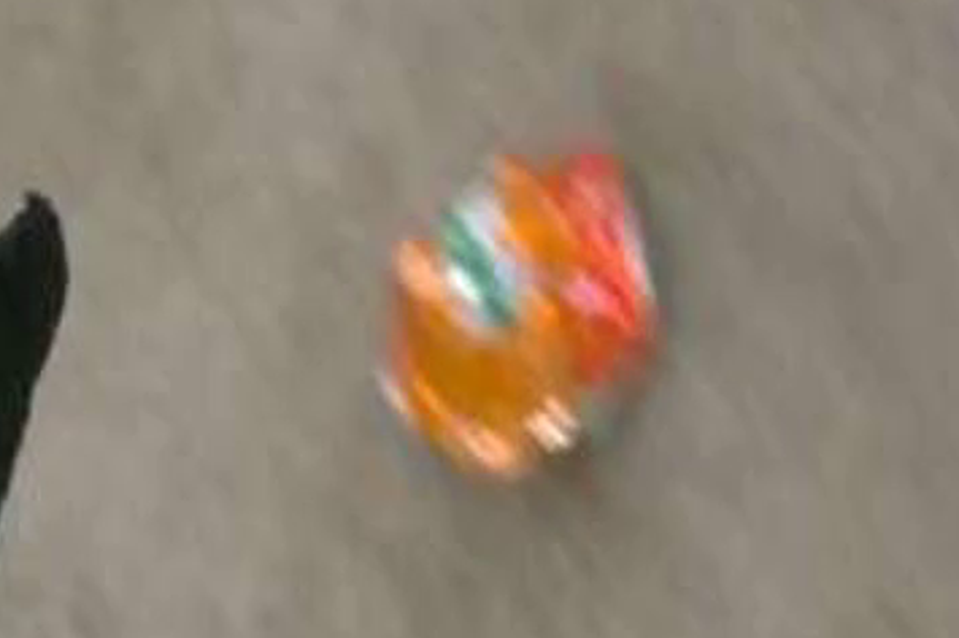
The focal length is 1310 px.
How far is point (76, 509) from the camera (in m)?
0.550
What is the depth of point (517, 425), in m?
0.423
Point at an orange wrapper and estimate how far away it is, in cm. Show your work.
Location: (520, 309)
Opposite edges: (390, 316), (655, 316)
Size in pixels = 655 - 390 = 265 px
True size ~ 9.0 cm
Distance = focal length * true size / size in pixels = 1310 * 9.0 / 265 = 44.5 cm
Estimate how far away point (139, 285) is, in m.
0.566
